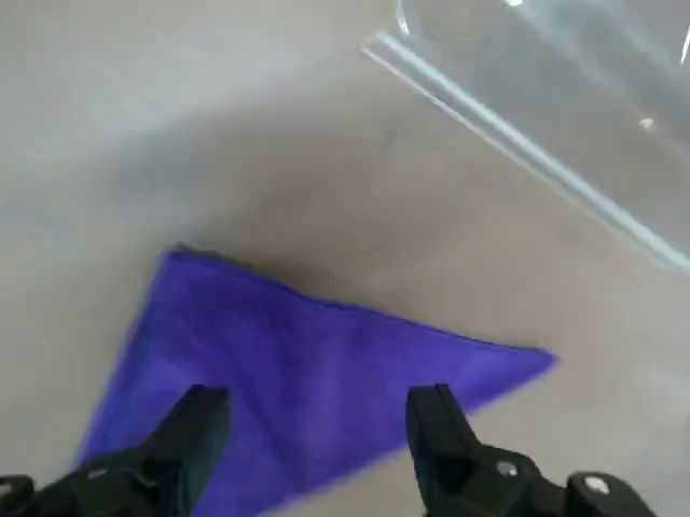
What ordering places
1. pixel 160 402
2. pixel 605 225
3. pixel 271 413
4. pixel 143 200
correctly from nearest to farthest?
1. pixel 143 200
2. pixel 160 402
3. pixel 271 413
4. pixel 605 225

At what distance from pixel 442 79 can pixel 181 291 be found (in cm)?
18.8

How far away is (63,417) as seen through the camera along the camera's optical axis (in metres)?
0.24

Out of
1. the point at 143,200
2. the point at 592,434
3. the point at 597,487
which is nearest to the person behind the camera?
the point at 597,487

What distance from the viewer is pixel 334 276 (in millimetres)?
254

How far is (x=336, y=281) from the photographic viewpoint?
0.837ft

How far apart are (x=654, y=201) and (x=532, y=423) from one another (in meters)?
0.19

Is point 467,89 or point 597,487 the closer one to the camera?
point 597,487

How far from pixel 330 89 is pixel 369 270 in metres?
0.11

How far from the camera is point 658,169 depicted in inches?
11.33

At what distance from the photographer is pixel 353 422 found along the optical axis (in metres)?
0.29

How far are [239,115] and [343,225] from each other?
82mm

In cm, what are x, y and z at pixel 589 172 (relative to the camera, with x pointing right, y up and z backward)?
(16.0, 6.0, -27.5)

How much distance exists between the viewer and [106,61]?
193mm

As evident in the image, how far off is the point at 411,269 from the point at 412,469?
6.38 inches

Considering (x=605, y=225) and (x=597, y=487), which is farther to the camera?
(x=605, y=225)

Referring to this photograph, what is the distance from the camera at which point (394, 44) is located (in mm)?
221

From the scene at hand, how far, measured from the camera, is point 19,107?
19.0 centimetres

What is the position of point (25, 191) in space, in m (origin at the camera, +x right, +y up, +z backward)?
(-0.157, 0.035, -0.201)

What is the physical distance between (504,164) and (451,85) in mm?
60

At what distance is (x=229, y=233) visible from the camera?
231 millimetres

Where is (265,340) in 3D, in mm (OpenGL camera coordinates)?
(-50, -47, -253)

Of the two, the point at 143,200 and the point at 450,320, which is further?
the point at 450,320
